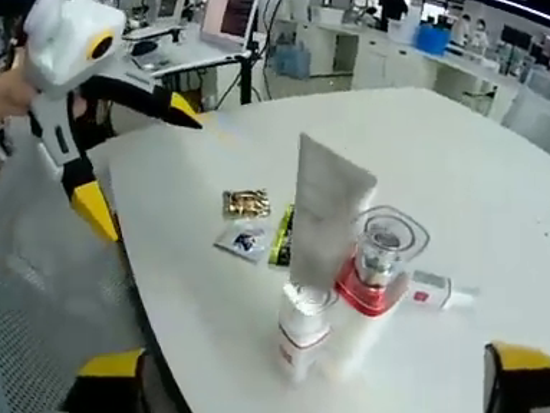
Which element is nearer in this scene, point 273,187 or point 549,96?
point 273,187

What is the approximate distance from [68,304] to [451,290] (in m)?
0.438

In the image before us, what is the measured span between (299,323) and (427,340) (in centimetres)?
17.2

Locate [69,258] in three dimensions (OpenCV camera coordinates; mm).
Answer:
(-284, 67, 340)

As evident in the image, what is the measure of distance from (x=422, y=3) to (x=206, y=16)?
17.718 feet

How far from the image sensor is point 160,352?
0.839 feet

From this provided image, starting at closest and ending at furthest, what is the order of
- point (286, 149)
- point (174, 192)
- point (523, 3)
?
point (174, 192) < point (286, 149) < point (523, 3)

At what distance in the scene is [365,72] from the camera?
108.54 inches

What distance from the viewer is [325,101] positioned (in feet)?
2.609

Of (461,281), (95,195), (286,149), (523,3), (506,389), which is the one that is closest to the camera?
(506,389)

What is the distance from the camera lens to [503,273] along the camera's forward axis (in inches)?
12.59

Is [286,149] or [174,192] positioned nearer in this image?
[174,192]

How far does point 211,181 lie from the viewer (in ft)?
1.540

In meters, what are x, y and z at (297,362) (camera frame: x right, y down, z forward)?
(0.014, 0.113, 0.199)

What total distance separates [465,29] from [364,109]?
535.5cm

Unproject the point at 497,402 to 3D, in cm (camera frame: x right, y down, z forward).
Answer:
(6.3, 5.8, 5.6)

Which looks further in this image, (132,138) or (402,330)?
(132,138)

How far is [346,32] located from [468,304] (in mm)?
3332

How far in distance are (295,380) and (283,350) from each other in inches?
1.60

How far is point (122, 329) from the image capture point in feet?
0.893

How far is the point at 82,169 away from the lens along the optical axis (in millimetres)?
194

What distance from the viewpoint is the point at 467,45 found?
4.066m

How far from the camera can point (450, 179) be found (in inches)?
19.71
